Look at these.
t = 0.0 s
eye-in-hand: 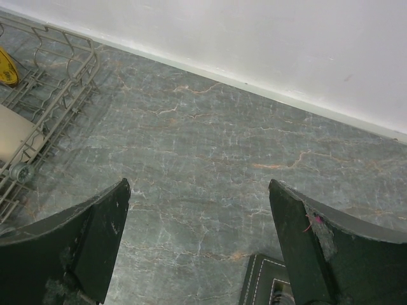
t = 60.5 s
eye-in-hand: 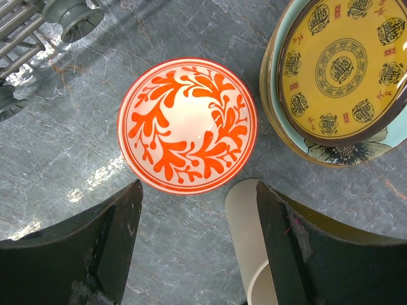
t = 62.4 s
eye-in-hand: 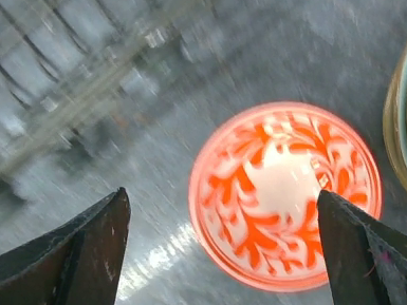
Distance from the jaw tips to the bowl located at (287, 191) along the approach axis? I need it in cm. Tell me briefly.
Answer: Approx. 8.3 centimetres.
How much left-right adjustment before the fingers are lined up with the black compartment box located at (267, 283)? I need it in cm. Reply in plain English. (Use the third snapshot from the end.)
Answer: Roughly 8.7 centimetres right for the black compartment box located at (267, 283).
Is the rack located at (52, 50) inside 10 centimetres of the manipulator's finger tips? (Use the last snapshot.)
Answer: No
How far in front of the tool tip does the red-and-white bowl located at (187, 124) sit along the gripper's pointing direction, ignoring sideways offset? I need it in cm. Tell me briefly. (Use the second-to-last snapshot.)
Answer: 10.1 centimetres forward.
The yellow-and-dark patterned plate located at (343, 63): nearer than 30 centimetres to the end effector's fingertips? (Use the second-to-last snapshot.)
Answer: Yes
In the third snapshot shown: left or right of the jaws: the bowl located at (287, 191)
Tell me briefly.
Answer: Hmm, right.
